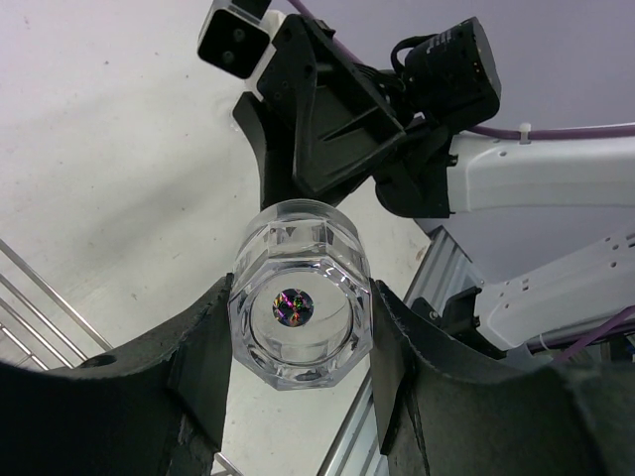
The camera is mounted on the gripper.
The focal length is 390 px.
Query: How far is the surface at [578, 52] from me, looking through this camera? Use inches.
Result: 20.4 in
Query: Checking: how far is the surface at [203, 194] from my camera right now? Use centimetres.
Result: 48.1 cm
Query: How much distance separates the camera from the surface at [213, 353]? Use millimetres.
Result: 103 mm
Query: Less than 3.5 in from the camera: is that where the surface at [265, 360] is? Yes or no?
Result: no
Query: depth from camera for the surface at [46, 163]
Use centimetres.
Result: 38.3 cm
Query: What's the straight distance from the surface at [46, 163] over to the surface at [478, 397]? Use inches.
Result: 18.1 in
